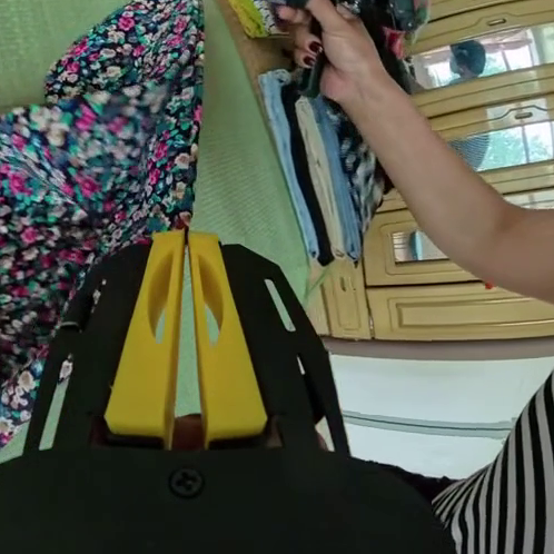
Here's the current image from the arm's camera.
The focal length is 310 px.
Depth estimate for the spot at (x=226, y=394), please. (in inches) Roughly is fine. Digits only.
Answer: 3
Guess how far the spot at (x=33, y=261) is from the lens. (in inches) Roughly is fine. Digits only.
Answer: 8
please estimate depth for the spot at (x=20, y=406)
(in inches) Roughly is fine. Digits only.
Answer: 7
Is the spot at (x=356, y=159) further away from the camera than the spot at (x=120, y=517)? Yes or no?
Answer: Yes.
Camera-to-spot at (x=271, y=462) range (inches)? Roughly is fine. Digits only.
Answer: 2
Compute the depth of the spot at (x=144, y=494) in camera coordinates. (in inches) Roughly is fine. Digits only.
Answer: 2
